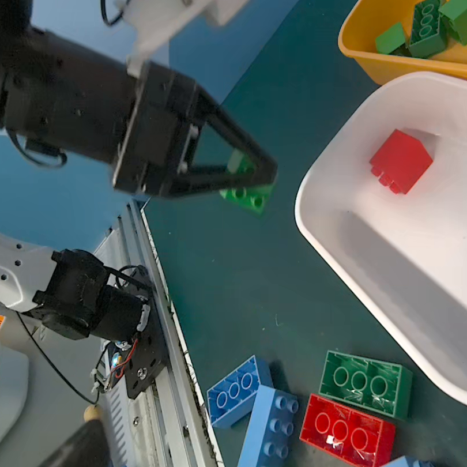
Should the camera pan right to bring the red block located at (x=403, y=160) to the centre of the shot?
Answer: yes
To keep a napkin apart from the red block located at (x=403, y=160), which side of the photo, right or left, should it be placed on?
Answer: left
